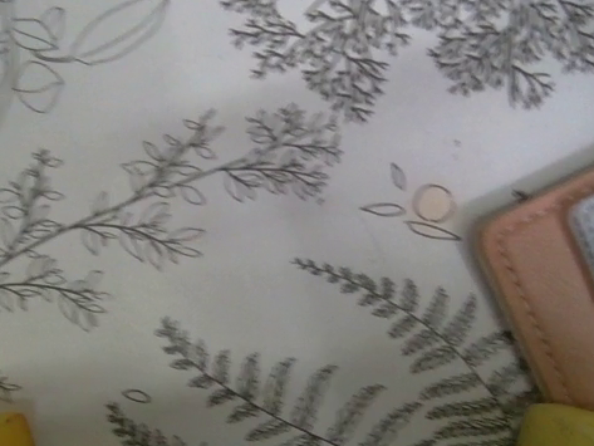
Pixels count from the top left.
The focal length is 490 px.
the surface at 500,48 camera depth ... 3.8 inches
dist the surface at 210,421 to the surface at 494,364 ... 2.2 inches
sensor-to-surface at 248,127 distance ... 3.7 inches
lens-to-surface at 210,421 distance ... 3.6 inches
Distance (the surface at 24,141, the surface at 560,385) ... 4.4 inches
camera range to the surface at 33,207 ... 3.6 inches
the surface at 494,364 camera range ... 3.7 inches
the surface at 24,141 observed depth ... 3.6 inches
